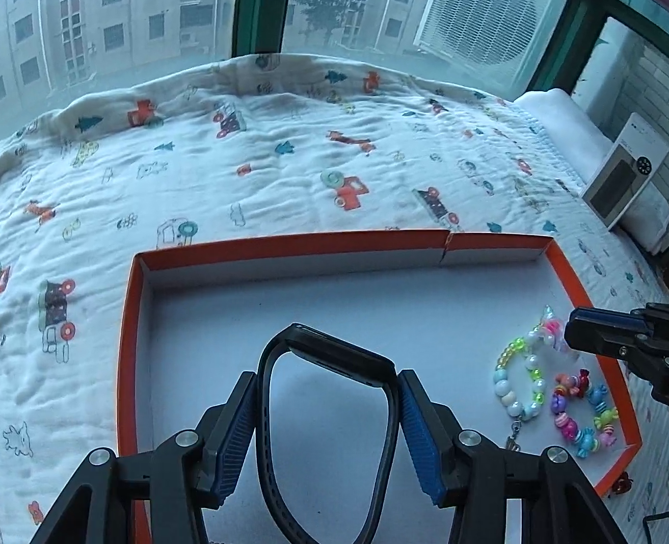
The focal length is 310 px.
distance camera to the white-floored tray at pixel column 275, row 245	16 centimeters
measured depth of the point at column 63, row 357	12 centimeters
